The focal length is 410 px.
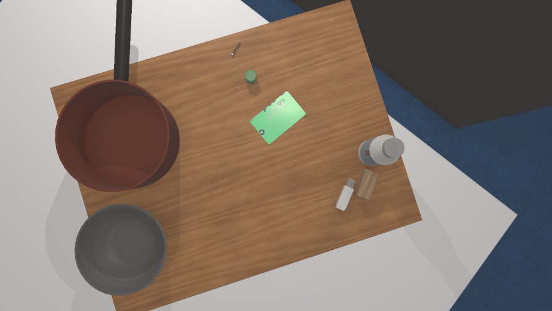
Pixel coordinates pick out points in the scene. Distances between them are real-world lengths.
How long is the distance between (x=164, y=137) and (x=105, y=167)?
112mm

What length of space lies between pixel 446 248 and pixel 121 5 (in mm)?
667

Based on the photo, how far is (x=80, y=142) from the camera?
0.693 meters

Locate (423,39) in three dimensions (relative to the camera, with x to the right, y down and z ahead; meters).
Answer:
(0.369, -0.290, 1.032)

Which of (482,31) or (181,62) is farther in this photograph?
(482,31)

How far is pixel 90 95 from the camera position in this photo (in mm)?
654

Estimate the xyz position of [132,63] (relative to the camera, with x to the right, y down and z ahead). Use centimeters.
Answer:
(-25.1, -16.1, 72.3)

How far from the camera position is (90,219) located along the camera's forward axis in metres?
0.655

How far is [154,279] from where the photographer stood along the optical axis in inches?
25.61

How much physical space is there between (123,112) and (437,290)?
2.063 feet

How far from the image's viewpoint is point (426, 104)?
4.440 feet

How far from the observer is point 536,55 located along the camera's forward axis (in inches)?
32.03

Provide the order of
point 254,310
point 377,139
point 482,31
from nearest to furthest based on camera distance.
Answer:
1. point 377,139
2. point 254,310
3. point 482,31

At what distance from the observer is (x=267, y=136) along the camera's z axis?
2.378 ft

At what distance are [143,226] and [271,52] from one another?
1.230 ft

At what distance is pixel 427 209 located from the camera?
0.731 meters

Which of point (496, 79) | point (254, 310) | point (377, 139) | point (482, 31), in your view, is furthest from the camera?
point (496, 79)

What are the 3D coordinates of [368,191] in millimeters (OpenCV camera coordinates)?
(158, 61, 704)

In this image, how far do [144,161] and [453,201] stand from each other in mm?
547

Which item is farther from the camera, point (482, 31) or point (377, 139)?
point (482, 31)

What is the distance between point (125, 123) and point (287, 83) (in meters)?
0.289

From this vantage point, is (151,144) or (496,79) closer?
(151,144)

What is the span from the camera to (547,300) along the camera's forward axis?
4.418 feet
